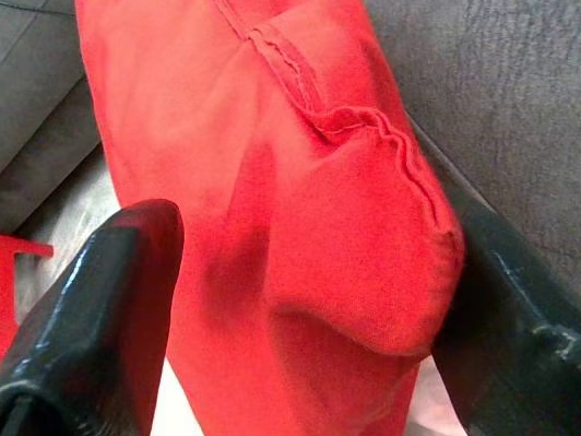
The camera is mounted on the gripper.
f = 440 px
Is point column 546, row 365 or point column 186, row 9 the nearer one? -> point column 546, row 365
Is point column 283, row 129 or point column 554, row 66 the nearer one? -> point column 283, row 129
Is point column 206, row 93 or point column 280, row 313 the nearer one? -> point column 280, row 313
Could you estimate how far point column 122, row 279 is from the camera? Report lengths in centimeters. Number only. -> 6.3
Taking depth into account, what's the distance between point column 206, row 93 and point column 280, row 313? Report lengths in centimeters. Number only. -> 7.2
